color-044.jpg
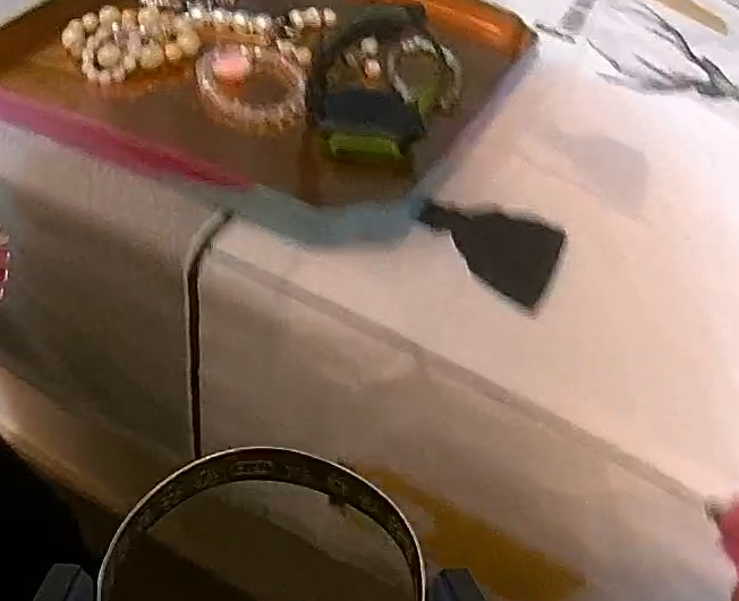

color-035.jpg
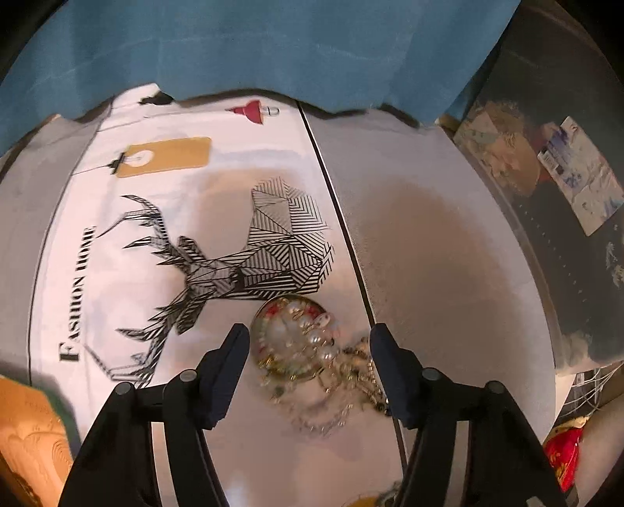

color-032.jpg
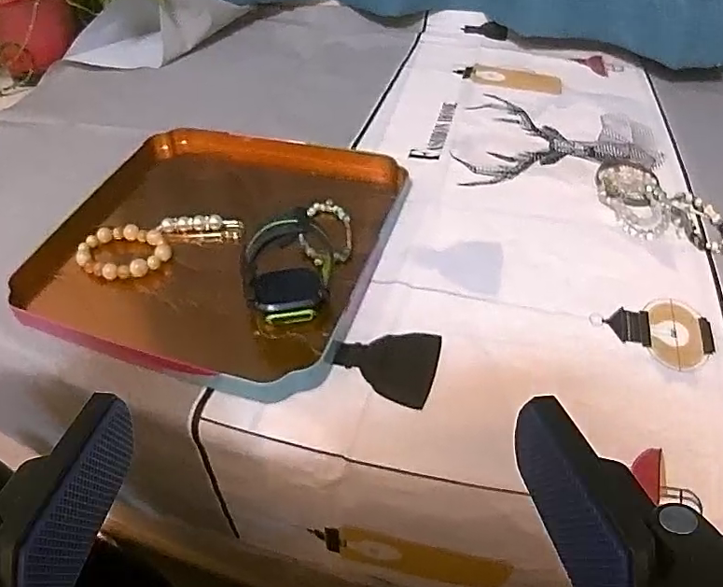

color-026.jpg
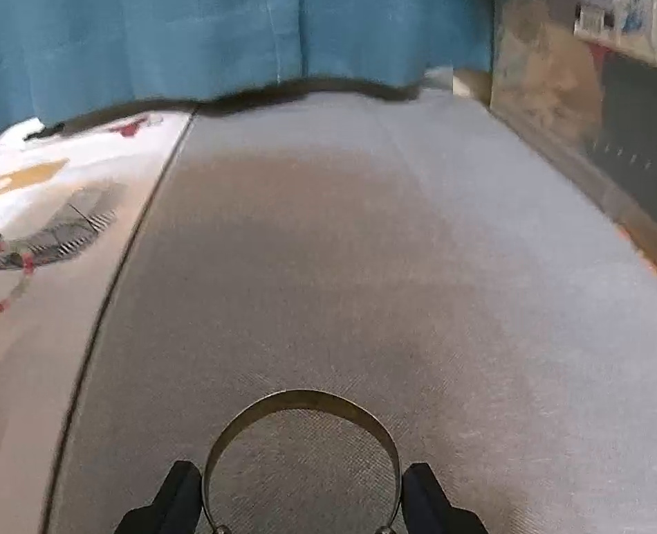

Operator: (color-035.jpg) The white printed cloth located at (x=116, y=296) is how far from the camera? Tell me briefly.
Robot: 140 millimeters from the camera.
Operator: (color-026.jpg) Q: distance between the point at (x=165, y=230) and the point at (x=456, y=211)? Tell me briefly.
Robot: The distance is about 189 millimeters.
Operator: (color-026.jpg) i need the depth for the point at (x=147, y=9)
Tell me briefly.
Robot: About 369 millimeters from the camera.
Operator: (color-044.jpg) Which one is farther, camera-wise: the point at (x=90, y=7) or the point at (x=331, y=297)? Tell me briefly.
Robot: I'd go with the point at (x=90, y=7).
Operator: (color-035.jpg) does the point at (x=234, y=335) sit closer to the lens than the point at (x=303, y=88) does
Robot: yes
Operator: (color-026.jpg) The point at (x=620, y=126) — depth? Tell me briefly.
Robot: The depth is 271 millimeters.
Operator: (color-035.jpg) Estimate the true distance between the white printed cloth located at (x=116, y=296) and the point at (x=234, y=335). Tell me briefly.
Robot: ~123 millimeters
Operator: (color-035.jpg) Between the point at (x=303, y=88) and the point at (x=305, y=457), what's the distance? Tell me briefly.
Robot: Straight line: 391 millimeters.
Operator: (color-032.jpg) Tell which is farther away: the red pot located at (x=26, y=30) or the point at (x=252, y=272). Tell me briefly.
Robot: The red pot located at (x=26, y=30) is farther.
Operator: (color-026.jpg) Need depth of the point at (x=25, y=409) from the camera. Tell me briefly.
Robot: Approximately 147 millimeters.
